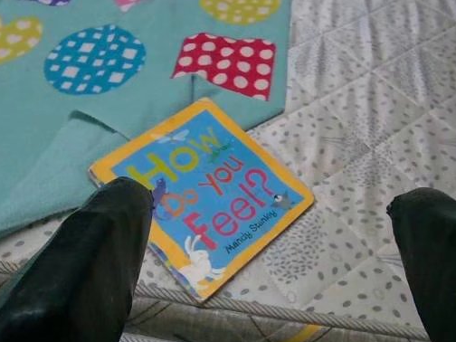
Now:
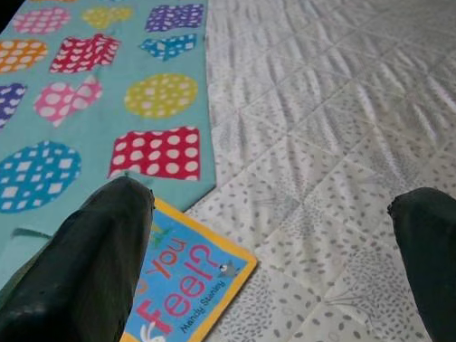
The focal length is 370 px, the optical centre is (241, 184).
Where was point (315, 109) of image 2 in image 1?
[408, 50]
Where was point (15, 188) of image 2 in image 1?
[76, 69]
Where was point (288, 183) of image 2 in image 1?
[361, 125]
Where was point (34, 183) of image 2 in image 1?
[96, 67]
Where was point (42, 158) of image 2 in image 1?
[107, 43]
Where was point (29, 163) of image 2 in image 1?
[92, 45]
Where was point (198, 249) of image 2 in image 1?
[255, 173]
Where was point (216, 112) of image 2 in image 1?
[297, 31]
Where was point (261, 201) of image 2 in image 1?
[328, 138]
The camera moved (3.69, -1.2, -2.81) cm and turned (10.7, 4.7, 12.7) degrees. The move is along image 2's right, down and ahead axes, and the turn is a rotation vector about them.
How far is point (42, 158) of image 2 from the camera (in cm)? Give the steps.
Match in image 1: (107, 43)
Lens distortion: small
Without the rotation = (107, 43) rotated by (-10.7, -4.7, -12.7) degrees = (58, 149)
Parallax in x = 58 - 42 = 16 px
Pixels from centre = 58 - 241 = -183 px
Depth = (focal length * move right - pixels from centre * move ahead) / parallax = (370 * 3.69 - (-183) * (-2.81)) / 16 = (1365.3 - 514.23) / 16 = 851.07 / 16 = 53.2 cm
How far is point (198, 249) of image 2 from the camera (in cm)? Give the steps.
Match in image 1: (255, 173)
Lens distortion: small
Without the rotation = (255, 173) rotated by (-10.7, -4.7, -12.7) degrees = (230, 243)
Parallax in x = 230 - 198 = 32 px
Pixels from centre = 230 - 241 = -11 px
Depth = (focal length * move right - pixels from centre * move ahead) / parallax = (370 * 3.69 - (-11) * (-2.81)) / 32 = (1365.3 - 30.91) / 32 = 1334.39 / 32 = 41.7 cm
